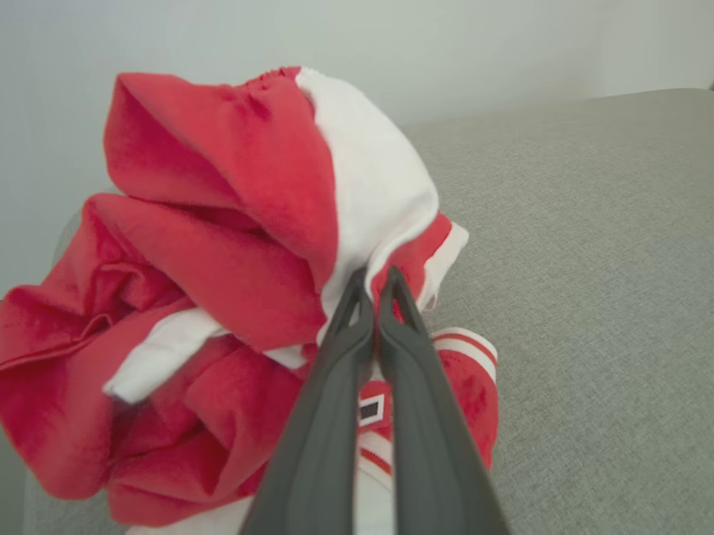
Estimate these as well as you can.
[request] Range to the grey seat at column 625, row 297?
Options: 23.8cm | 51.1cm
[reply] 23.8cm
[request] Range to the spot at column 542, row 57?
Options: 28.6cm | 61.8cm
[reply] 61.8cm
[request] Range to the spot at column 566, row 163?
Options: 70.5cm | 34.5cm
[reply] 34.5cm
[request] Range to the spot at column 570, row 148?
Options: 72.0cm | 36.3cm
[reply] 36.3cm
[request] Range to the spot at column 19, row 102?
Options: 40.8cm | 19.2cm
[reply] 40.8cm
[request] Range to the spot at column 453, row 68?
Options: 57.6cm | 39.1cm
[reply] 57.6cm
